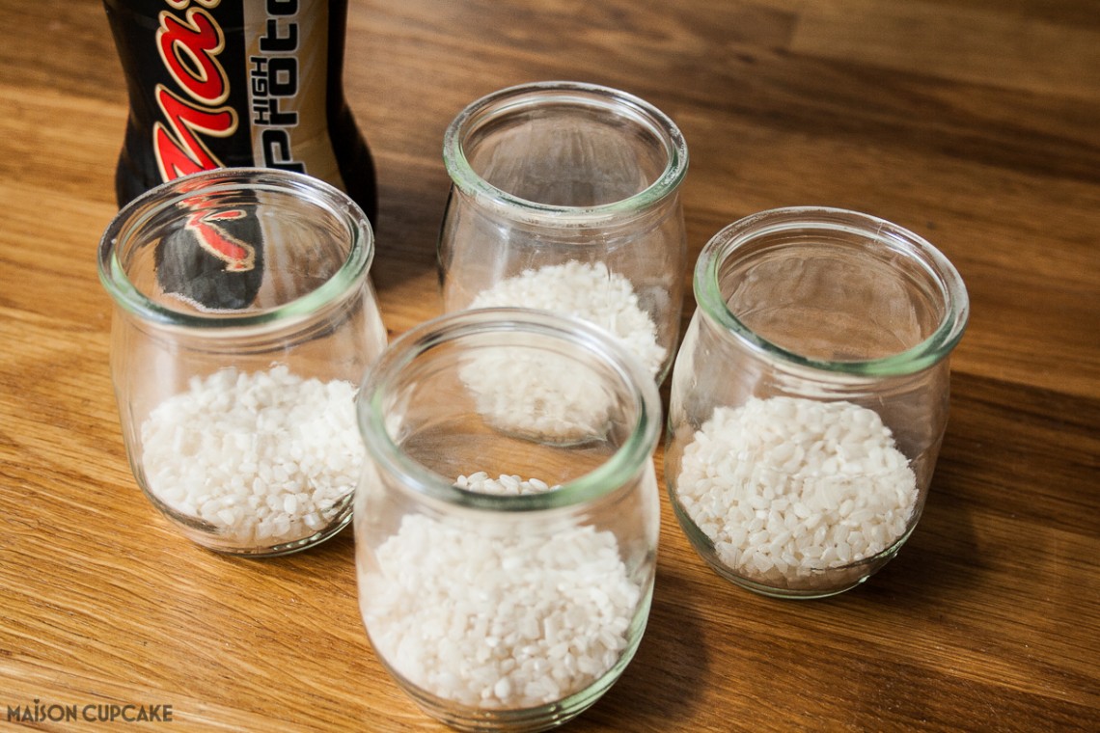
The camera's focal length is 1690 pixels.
Operator: Camera-to-jar rim at (524, 325) range?
Robot: 39.4 centimetres
Operator: Can you estimate how long the jar rim at (524, 325) is?
Robot: 6.8 centimetres
Operator: Guess the length of the jar base at (250, 549).
Robot: 4.7 centimetres
